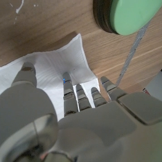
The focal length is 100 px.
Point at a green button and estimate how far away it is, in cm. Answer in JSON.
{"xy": [132, 13], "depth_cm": 11.6}
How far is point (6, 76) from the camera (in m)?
0.149
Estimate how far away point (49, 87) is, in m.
0.198
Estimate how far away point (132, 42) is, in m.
0.208
